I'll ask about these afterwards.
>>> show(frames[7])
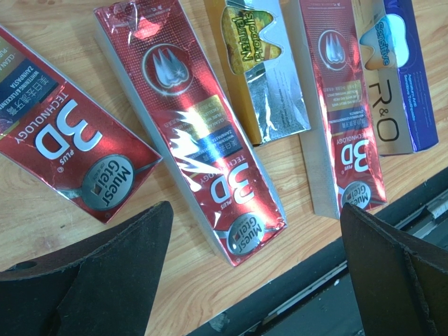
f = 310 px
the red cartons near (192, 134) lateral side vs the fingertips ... left
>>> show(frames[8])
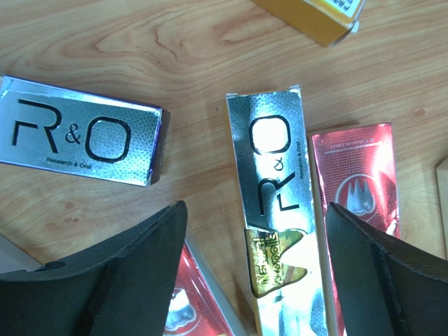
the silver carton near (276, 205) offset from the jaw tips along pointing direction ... 3 cm
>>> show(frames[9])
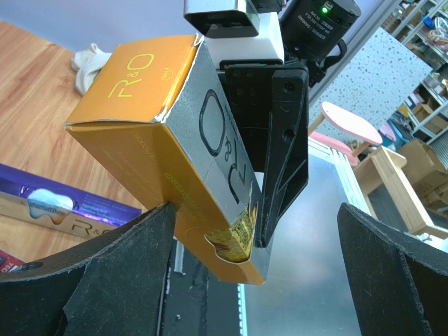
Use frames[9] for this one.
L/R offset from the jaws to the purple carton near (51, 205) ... 25 cm to the left
